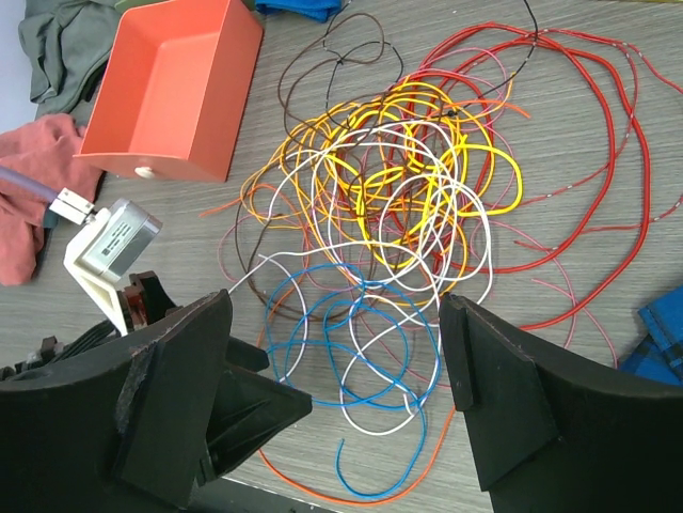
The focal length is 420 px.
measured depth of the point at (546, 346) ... 9.5 cm.
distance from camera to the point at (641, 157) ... 28.7 cm.
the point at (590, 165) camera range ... 30.1 cm.
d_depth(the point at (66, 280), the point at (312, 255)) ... 15.6 cm.
